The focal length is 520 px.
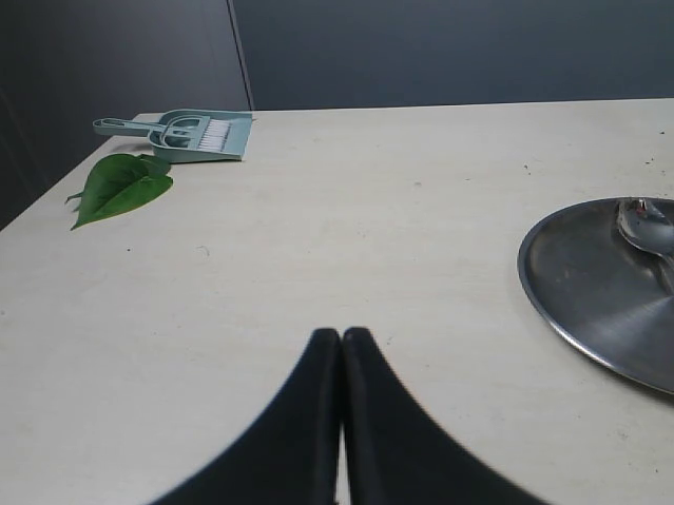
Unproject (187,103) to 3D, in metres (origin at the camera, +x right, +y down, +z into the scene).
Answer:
(-0.317, -0.315, 1.090)

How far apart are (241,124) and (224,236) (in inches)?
9.57

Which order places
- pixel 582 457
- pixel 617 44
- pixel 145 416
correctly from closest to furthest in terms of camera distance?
pixel 582 457, pixel 145 416, pixel 617 44

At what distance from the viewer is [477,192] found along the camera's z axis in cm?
48.7

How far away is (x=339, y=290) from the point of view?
0.396m

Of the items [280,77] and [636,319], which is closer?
[636,319]

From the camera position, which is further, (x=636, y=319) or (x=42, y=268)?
(x=42, y=268)

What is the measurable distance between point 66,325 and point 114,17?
828 mm

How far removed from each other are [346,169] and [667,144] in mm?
322

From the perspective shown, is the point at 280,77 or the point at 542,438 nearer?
the point at 542,438

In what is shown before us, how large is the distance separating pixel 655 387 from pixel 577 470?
67 millimetres

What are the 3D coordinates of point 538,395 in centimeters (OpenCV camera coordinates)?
(11.8, 8.4, 31.1)

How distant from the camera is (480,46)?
88.8 cm

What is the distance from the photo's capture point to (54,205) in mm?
538

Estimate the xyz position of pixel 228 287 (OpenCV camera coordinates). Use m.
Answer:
(-0.085, 0.027, 0.410)

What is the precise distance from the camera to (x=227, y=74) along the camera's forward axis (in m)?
1.032

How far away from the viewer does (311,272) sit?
0.416m

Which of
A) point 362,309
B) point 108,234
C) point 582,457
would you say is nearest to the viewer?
point 582,457

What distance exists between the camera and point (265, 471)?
0.066 m

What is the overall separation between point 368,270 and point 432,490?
13.78 inches

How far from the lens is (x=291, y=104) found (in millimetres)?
1023

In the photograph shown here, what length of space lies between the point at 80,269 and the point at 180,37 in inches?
28.02

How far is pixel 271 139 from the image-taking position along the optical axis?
0.621 meters
